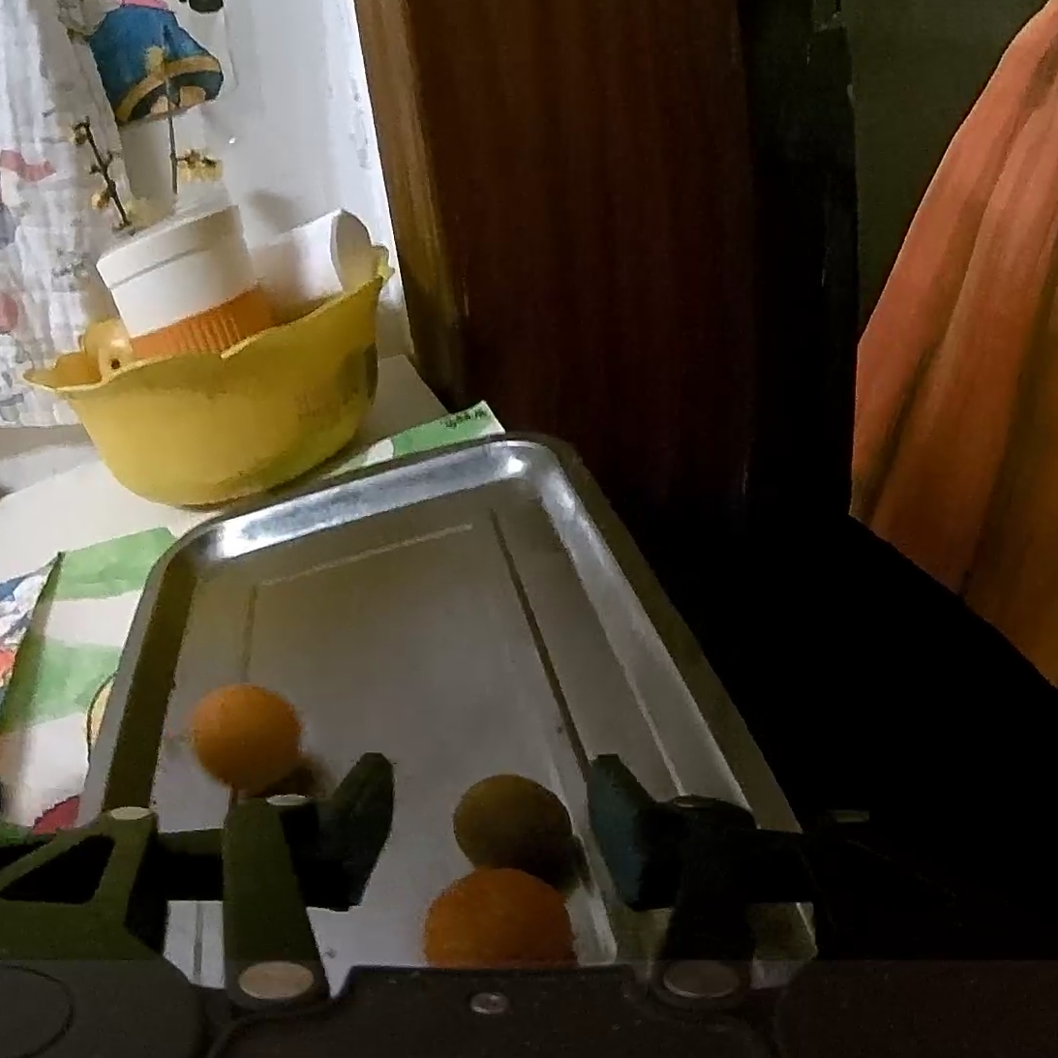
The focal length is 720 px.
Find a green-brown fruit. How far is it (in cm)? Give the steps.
Pixel: (511, 815)
Opposite edges: (455, 810), (579, 843)
Apparent size = sqrt((579 - 455)^2 + (843 - 810)^2) = 128 px
Actual size: about 3.3 cm
Depth = focal length * actual size / apparent size = 720 * 3.3 / 128 = 18.6 cm
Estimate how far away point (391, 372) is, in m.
0.487
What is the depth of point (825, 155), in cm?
32.1
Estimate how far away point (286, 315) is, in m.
0.369
